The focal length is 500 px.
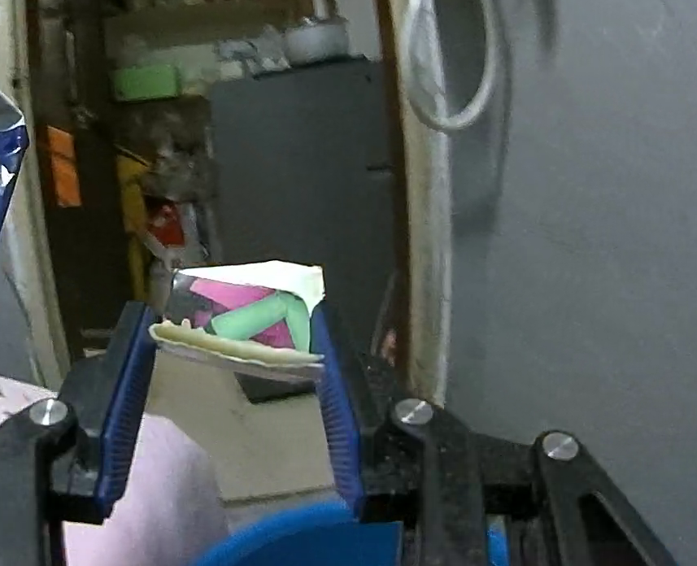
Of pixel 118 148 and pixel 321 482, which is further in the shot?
pixel 118 148

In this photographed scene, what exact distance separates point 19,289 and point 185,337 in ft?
2.660

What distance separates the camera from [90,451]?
0.228 ft

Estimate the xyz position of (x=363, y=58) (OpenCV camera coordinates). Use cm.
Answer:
(5.6, -55.0, 116.3)

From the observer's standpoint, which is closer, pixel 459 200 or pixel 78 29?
pixel 459 200

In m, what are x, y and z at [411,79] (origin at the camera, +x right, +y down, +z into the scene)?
(0.102, -0.289, 0.685)

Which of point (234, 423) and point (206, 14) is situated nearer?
point (234, 423)

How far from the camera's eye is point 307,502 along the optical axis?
38.83 inches

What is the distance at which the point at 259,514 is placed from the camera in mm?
955

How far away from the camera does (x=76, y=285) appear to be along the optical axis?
151.4 centimetres

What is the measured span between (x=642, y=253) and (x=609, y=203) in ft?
0.280

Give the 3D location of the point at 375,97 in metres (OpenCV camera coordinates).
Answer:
(0.078, -0.452, 1.186)

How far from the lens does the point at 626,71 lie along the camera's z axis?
0.509 metres

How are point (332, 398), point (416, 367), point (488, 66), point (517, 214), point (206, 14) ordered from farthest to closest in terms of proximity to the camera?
1. point (206, 14)
2. point (416, 367)
3. point (517, 214)
4. point (488, 66)
5. point (332, 398)

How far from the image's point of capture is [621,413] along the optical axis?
1.995 feet

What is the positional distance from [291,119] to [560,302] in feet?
2.429

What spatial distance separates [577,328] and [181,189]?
1414mm

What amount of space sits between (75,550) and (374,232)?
1.077 metres

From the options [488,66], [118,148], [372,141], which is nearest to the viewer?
[488,66]

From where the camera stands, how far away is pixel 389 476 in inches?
3.04

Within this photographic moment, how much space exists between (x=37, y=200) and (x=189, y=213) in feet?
3.161

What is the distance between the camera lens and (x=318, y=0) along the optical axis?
1.780 meters

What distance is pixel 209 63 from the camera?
6.221 feet
